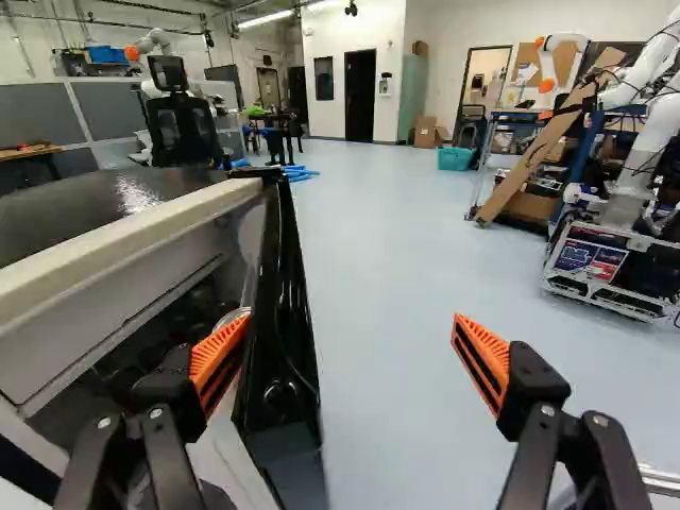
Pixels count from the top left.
Input: Is the point at (99,237) nearer to the point the photo was taken from than the point at (402,489)? Return a boolean.
Output: true
Input: Is the point at (600,115) nearer to the point the photo was taken from than the point at (401,418)? Return a boolean.
Output: false
Input: Is the point at (364,91) nearer to the point the photo was taken from than the point at (497,483)? Return a boolean.
Output: false
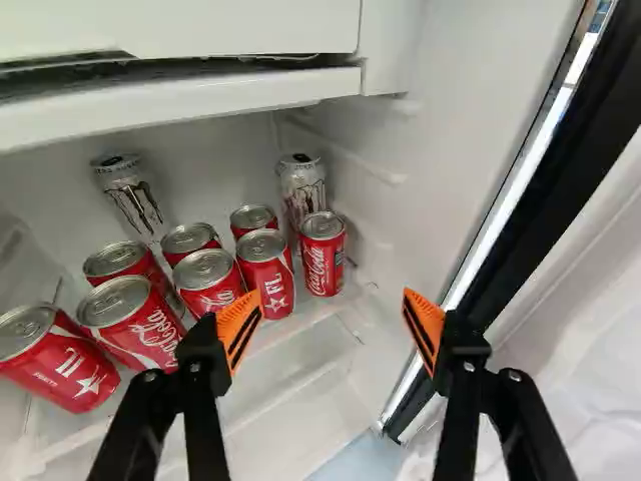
Input: Is the point at (356,271) nearer to the point the photo was taken from than the point at (385,421)? Return a boolean.
Output: true
Input: Is the point at (479,66) nearer to the point the photo was taken from than the point at (193,389)? Return a boolean.
Output: false
Input: Is the point at (341,104) nearer to the point the photo was taken from than the point at (584,389)? Return a boolean.
Output: false
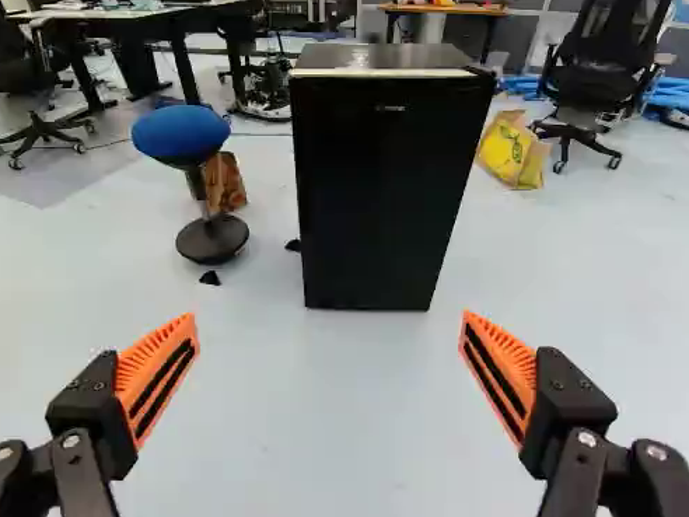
Input: Is the point at (324,243) nearer to the point the photo was taken from than the point at (544,41)? Return a boolean.
Output: true
Input: Is the point at (402,479) nearer to the point the photo was taken from than the point at (523,102)? Return a boolean.
Output: true
Input: Is the point at (511,119) nearer to the point the photo was taken from than the point at (87,286)? Return a boolean.
Output: false
